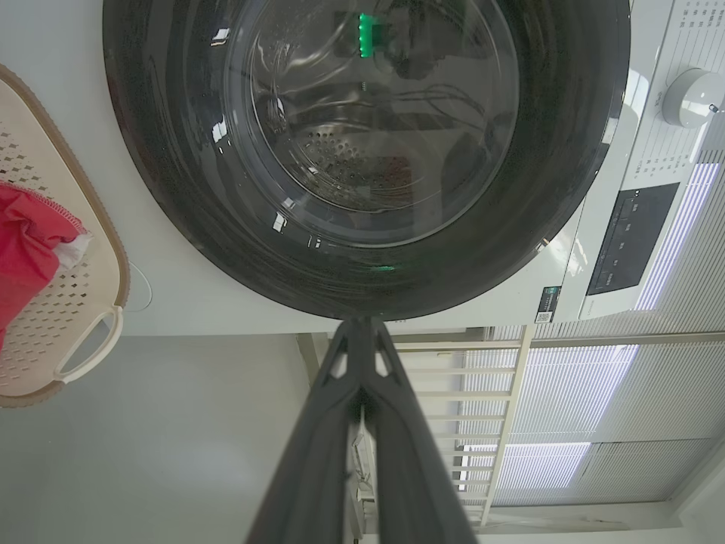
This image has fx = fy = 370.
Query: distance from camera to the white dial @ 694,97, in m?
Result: 0.342 meters
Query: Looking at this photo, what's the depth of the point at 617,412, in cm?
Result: 198.3 centimeters
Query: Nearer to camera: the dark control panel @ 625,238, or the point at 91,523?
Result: the dark control panel @ 625,238
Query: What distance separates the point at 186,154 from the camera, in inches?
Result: 15.0 inches
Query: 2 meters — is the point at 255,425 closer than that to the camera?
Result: yes
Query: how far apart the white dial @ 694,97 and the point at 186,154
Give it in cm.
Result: 51.9 centimeters
